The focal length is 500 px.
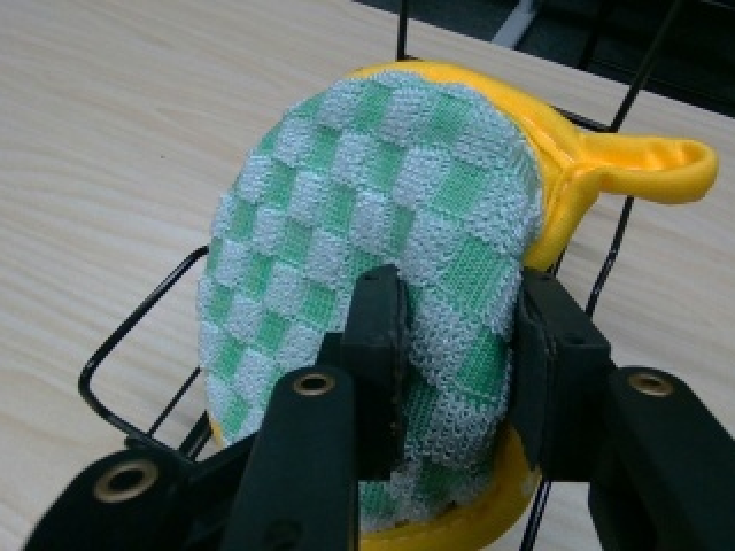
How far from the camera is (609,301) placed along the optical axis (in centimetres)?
24.0

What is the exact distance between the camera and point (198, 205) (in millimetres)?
275

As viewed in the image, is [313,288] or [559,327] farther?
[313,288]

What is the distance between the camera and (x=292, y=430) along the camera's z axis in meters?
0.061

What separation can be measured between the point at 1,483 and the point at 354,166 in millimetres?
193

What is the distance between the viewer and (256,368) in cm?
11.7

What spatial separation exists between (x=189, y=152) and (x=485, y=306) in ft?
0.844

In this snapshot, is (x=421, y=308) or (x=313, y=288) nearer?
(x=421, y=308)

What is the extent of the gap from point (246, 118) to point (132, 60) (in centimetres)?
10.1

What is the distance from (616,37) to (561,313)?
168.7 cm

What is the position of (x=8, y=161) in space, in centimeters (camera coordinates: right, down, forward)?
(-20.0, -6.4, 29.4)

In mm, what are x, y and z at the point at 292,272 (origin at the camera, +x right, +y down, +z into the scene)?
(-16, -1, 113)

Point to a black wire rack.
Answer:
(127, 327)

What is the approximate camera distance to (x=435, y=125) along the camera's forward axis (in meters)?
0.096

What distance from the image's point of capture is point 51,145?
30.1cm

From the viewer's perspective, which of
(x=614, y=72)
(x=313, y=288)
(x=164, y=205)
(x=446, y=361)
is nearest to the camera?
(x=446, y=361)

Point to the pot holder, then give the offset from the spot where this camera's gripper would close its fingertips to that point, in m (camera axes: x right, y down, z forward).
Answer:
(382,251), offset (-0.015, -0.011, -0.014)

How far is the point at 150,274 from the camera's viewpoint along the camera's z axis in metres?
0.251

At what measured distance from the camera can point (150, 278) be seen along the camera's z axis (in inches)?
9.82
